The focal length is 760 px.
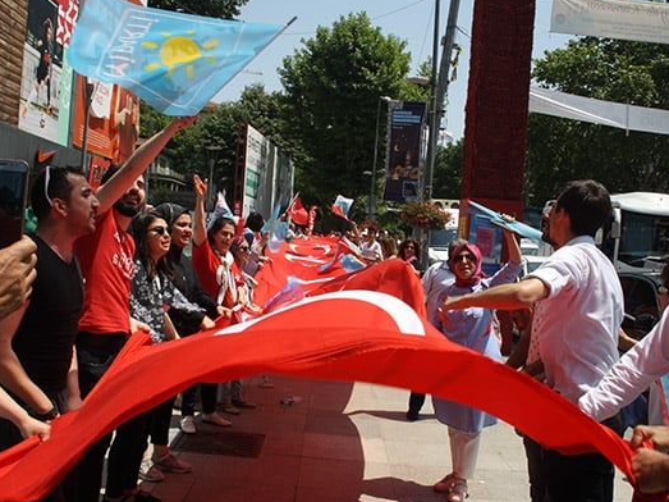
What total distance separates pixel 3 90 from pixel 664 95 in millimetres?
34173

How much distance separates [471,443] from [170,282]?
2.45 m

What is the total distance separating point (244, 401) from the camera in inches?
315

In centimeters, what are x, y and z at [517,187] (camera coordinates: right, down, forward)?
(333, -115, 1389)

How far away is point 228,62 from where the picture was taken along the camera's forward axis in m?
4.35

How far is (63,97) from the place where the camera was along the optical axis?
18781mm

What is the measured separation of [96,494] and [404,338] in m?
2.36

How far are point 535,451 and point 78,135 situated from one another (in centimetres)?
1857

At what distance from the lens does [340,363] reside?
2.22m

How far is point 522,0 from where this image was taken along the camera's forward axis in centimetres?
1356

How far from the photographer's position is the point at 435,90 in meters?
18.6

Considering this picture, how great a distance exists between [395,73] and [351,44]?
2999 millimetres

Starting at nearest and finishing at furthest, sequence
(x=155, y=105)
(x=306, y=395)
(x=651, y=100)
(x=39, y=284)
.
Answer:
(x=39, y=284)
(x=155, y=105)
(x=306, y=395)
(x=651, y=100)

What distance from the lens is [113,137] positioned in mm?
22626

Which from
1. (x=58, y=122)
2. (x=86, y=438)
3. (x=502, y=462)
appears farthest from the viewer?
(x=58, y=122)

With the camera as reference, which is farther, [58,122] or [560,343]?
[58,122]

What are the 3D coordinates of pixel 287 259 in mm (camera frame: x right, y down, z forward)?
(-635, 112, 10232)

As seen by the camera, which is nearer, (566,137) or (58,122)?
(58,122)

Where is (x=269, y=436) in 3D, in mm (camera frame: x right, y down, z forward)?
(-580, 1644, 6784)

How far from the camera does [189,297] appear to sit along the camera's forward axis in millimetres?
5742

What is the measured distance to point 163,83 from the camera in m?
4.14

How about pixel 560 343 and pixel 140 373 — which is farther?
pixel 560 343

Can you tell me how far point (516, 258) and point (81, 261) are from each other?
9.94ft
